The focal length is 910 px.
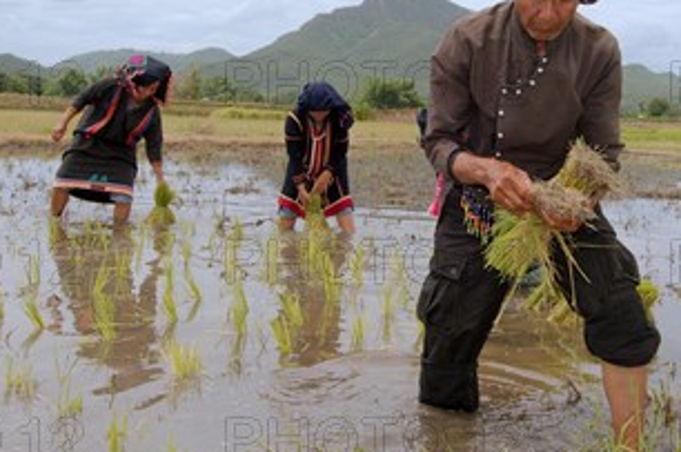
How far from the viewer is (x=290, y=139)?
682 cm

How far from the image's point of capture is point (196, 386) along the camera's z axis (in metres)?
3.69

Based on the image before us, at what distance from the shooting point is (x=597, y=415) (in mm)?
3167

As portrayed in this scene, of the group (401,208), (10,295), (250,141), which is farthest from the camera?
(250,141)

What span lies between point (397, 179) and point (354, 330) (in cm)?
880

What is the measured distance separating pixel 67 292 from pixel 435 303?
2.72 m

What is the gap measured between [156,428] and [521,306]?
2.55m

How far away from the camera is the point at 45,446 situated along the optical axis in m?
3.08

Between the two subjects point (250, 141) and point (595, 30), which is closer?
point (595, 30)

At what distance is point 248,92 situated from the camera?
152ft

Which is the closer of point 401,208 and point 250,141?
point 401,208

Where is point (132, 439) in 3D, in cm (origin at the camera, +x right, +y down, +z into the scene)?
(-67, 69, 314)

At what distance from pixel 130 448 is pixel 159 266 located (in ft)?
9.75

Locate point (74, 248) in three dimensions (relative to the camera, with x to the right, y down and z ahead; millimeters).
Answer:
(-1785, 137, 6423)

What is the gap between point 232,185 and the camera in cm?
1122

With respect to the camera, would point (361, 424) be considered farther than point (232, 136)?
No

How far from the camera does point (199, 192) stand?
404 inches

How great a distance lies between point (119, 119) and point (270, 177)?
19.2 ft

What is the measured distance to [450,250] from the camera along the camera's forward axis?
10.1 ft

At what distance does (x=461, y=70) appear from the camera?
2.91 meters

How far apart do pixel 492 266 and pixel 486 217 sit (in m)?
0.17

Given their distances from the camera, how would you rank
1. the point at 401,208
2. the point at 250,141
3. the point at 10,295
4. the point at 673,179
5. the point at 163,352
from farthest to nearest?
1. the point at 250,141
2. the point at 673,179
3. the point at 401,208
4. the point at 10,295
5. the point at 163,352

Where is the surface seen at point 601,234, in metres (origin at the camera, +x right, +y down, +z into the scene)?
(0.84, 0.03, 2.84)
